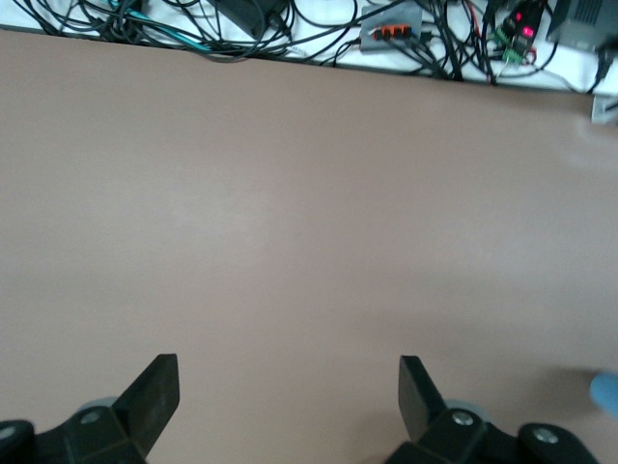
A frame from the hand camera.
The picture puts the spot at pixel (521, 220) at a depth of 0.581 m.
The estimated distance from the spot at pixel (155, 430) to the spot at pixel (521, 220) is 0.598 m.
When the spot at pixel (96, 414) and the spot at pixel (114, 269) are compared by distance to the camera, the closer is the spot at pixel (96, 414).
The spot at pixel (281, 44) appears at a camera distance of 0.592 m.
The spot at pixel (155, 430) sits 0.131 m from the camera.
